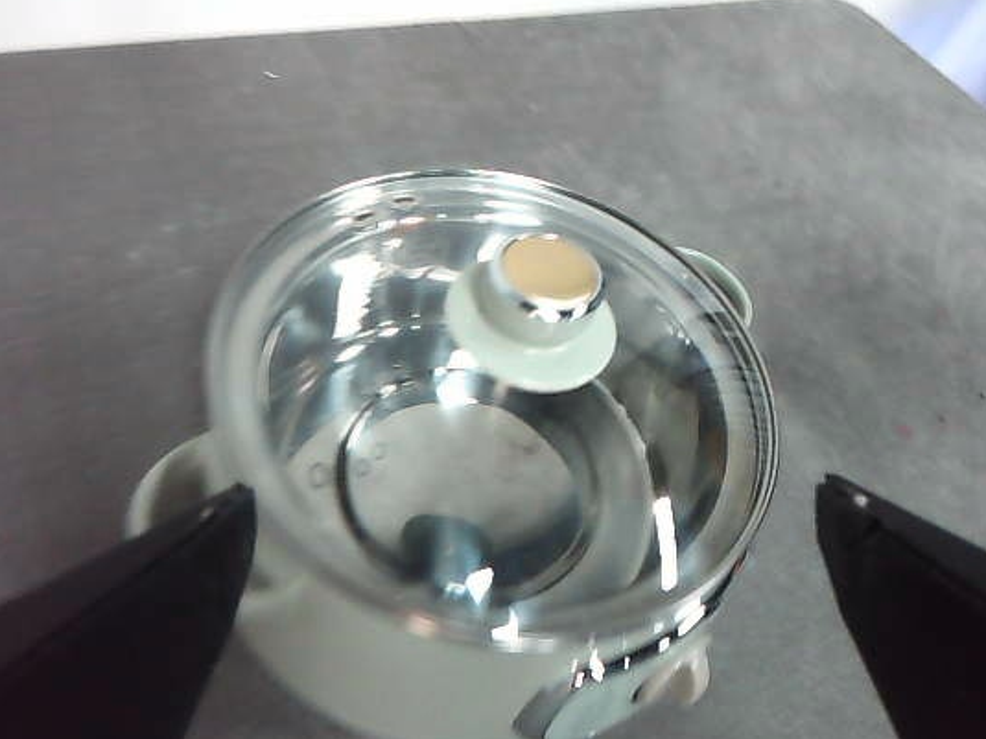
What would you say the width of the lid is? Answer in centimeters. No need to be exact. -> 23 centimetres.
Give the depth of the lid relative to the camera. Answer in centimeters. No need to be exact. -> 49 centimetres.
